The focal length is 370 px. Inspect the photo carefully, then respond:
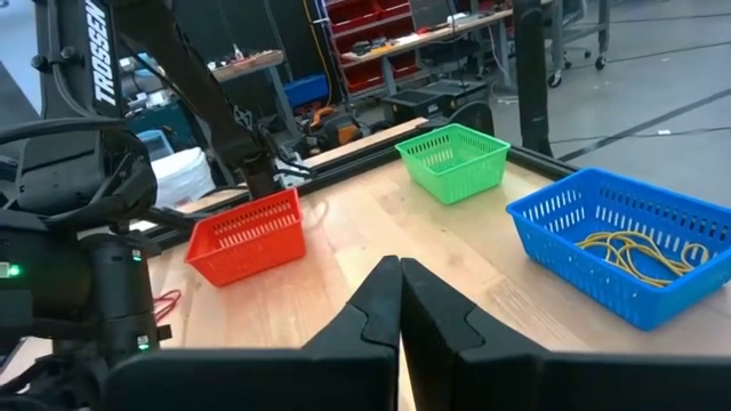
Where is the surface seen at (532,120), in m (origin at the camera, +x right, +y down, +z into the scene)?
(0.882, -0.463, 1.972)

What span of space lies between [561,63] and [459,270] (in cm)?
397.3

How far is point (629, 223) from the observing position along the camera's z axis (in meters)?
0.356

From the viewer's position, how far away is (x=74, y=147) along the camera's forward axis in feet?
0.800

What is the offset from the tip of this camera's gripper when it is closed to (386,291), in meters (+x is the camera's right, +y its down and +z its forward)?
(-0.007, 0.000, -0.029)

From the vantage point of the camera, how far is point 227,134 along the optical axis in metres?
0.556

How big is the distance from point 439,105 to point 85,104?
7.097 ft

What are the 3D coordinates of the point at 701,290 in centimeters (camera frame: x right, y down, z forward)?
(24.3, 6.1, 26.7)

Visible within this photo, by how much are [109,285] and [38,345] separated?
1.237 feet

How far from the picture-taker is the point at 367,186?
0.624m

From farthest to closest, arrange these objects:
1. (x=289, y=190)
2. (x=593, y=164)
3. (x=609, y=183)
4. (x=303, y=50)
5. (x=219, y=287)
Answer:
(x=303, y=50), (x=593, y=164), (x=289, y=190), (x=219, y=287), (x=609, y=183)

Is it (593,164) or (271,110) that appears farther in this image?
(271,110)

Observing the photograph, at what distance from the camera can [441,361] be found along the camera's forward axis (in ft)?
0.218

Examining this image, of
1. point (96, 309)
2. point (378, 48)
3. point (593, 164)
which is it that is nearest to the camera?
point (96, 309)

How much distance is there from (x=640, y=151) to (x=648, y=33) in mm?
2899

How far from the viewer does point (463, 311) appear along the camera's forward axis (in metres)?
0.072

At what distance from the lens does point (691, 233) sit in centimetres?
30.5

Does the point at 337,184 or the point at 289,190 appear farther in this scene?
the point at 337,184

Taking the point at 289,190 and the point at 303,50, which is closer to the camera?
the point at 289,190

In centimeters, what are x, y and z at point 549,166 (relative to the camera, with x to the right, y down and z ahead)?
(24.3, -5.5, 49.2)

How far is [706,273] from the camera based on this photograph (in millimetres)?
246

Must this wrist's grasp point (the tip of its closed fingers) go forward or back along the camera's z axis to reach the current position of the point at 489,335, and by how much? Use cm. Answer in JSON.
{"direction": "back", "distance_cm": 4.6}

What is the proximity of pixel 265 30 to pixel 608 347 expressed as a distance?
4.471m

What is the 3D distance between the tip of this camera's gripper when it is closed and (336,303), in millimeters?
299

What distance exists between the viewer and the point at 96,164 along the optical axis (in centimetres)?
23.8

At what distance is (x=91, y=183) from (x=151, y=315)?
0.309 feet

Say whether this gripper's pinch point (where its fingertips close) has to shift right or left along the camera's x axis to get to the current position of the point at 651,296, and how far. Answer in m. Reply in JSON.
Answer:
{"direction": "right", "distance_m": 0.178}
